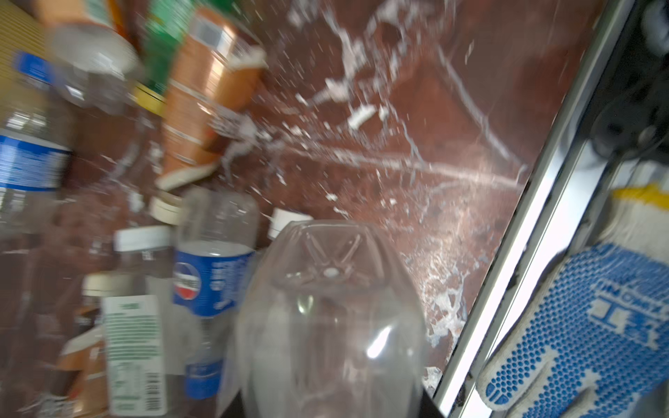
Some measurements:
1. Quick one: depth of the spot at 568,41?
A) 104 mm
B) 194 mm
B
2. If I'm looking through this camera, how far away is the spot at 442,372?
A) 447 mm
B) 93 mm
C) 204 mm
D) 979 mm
C
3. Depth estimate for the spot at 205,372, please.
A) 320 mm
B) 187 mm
B
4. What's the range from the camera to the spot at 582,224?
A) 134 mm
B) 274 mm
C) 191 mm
C
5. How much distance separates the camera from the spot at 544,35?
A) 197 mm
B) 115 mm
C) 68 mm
A
